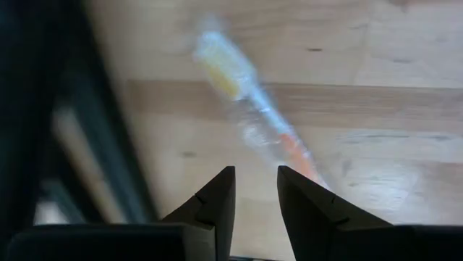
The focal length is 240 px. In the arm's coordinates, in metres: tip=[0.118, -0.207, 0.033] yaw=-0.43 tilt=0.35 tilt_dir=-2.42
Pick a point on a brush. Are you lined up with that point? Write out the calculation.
Brush: at (254, 109)
Where the gripper would land: (259, 126)
Offset right in the image ≈ -0.004 m
Offset up in the image ≈ 0.011 m
Image right, in the arm's axes = (cos(yaw), sin(yaw)) = (cos(-0.43), sin(-0.43)) = (0.909, -0.417)
Image up, in the arm's axes = (-sin(yaw), cos(yaw)) = (0.417, 0.909)
Move = offset right · image right + offset up · image up = -0.004 · (0.909, -0.417) + 0.011 · (0.417, 0.909) = (0.001, 0.012) m
New position = tip + move = (0.118, -0.207) + (0.001, 0.012) = (0.119, -0.195) m
Distance to move = √(0.001² + 0.012²) = 0.012 m
Lined up (within 0.02 m)? 0.012 < 0.02, so yes
